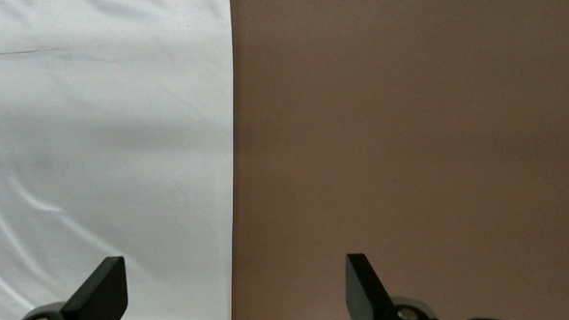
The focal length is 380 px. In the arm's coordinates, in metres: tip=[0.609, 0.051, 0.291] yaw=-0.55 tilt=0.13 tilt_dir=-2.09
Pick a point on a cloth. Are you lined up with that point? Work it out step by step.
Cloth: at (91, 36)
Going straight down, the gripper lands at: (249, 115)
Offset right in the image ≈ -0.176 m
Offset up in the image ≈ 0.095 m
Image right, in the arm's axes = (cos(yaw), sin(yaw)) = (cos(-0.55), sin(-0.55)) = (0.853, -0.523)
Image up, in the arm's axes = (-sin(yaw), cos(yaw)) = (0.523, 0.853)
Move = offset right · image right + offset up · image up = -0.176 · (0.853, -0.523) + 0.095 · (0.523, 0.853) = (-0.100, 0.173) m
Goal = tip + move = (0.609, 0.051) + (-0.100, 0.173) = (0.509, 0.224) m
Distance to move = √((-0.100)² + 0.173²) = 0.200 m
Lined up (within 0.02 m)? 0.200 ≥ 0.02, so no
